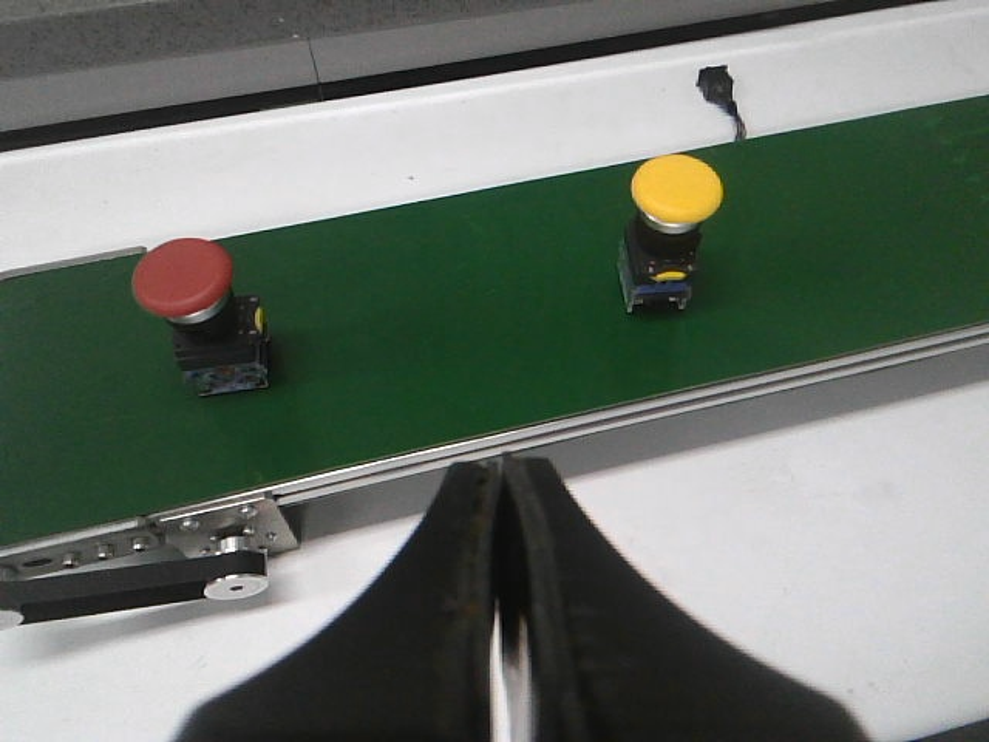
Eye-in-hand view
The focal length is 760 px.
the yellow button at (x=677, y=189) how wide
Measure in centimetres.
approx. 3.7 centimeters
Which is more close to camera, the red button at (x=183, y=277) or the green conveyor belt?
the red button
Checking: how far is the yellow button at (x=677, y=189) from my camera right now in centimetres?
approx. 31.3 centimeters
